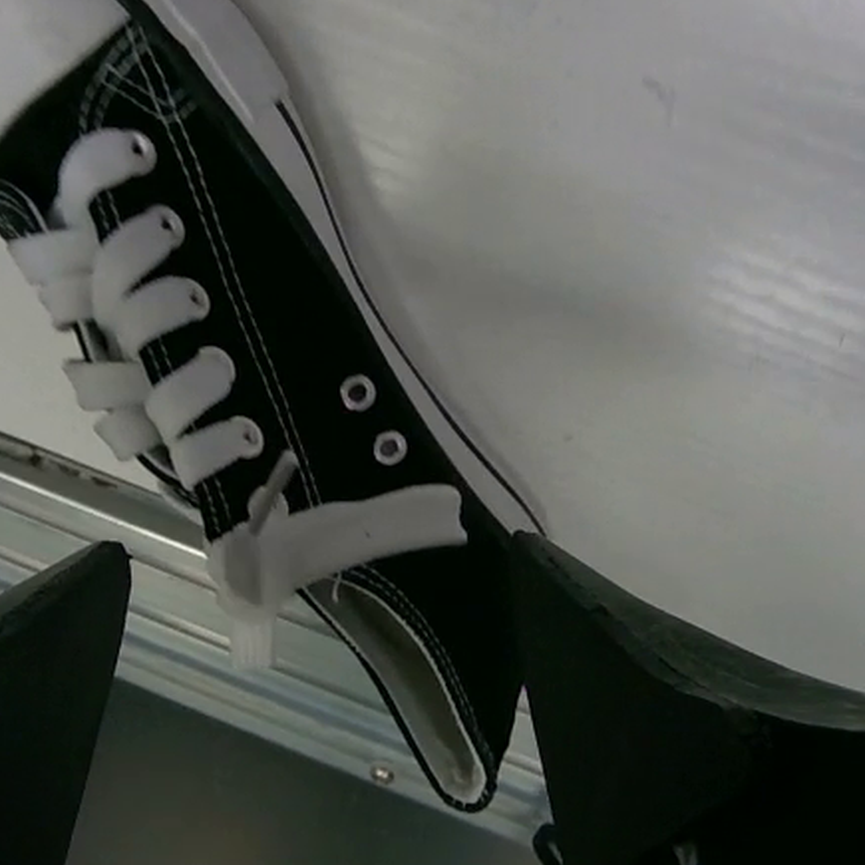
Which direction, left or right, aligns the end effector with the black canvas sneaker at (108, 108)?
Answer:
left
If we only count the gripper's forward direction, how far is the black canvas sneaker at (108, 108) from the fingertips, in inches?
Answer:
3.2
